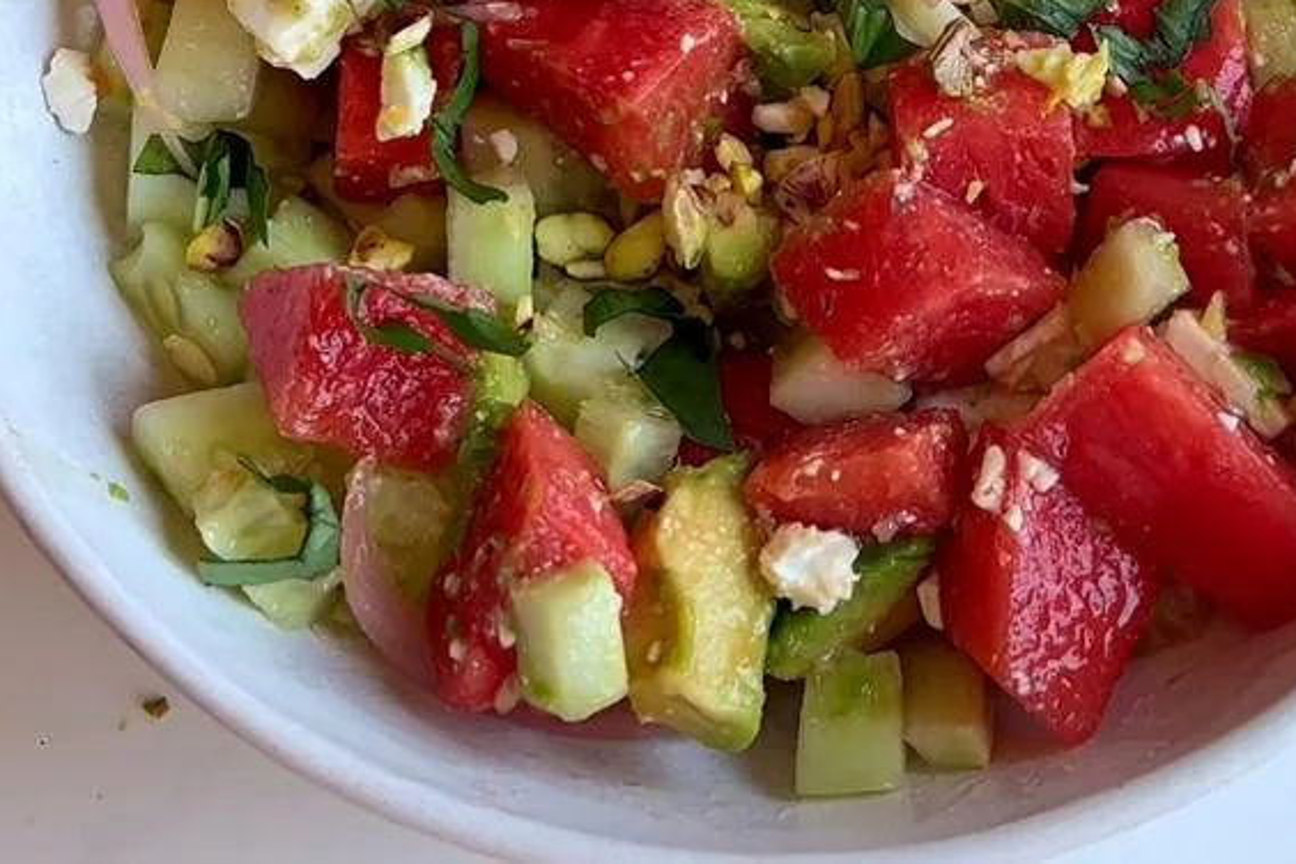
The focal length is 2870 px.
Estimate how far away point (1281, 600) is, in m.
0.295
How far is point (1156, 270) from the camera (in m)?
0.301
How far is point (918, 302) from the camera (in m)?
0.293
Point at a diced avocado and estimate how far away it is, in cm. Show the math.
Location: (702, 610)
Opposite edges: (702, 467), (702, 741)
Span in pixels = 741 - 467 = 274 px
True span ~ 2.8 cm
Depth = focal length * true span / span in pixels = 2870 * 2.8 / 274 = 29.3 cm
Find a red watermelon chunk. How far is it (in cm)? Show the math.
Location: (1042, 589)
Opposite edges: (984, 433), (1090, 736)
Span in pixels = sqrt((1090 - 984)**2 + (736 - 433)**2) = 321 px
True span ~ 3.3 cm
Depth = focal length * true span / span in pixels = 2870 * 3.3 / 321 = 29.5 cm
